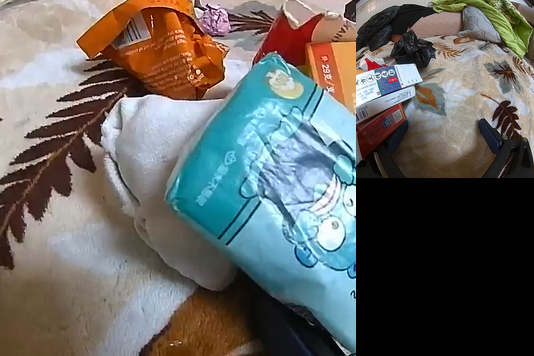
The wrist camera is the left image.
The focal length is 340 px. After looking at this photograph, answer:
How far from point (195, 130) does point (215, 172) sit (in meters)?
0.024

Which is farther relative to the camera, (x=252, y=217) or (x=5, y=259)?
(x=5, y=259)

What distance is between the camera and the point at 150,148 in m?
0.101

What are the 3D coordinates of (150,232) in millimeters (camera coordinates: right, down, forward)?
(-8, 17, 105)

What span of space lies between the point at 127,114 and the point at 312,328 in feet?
0.284

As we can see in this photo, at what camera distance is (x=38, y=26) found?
0.673 ft

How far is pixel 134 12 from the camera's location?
15.6 centimetres

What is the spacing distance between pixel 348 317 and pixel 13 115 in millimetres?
172

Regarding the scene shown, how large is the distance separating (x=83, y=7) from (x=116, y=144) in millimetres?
194

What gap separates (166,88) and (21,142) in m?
0.078

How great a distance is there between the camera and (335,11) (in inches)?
14.36

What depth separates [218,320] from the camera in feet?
0.341

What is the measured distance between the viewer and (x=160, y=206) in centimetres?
10.2

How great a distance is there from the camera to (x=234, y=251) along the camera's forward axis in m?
0.080

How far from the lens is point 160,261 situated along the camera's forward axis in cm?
11.7

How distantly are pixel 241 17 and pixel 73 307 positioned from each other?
0.294 meters

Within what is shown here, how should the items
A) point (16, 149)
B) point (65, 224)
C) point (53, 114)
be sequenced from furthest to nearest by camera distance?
point (53, 114) → point (16, 149) → point (65, 224)

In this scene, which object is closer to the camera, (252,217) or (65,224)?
(252,217)

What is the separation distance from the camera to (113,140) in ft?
0.354

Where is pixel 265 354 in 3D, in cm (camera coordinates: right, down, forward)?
(3.1, 5.6, 9.7)

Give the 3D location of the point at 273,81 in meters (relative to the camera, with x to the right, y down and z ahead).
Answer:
(0.027, -0.026, 0.087)

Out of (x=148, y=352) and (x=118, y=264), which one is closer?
(x=148, y=352)

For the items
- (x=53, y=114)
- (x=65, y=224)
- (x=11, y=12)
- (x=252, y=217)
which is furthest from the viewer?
(x=11, y=12)
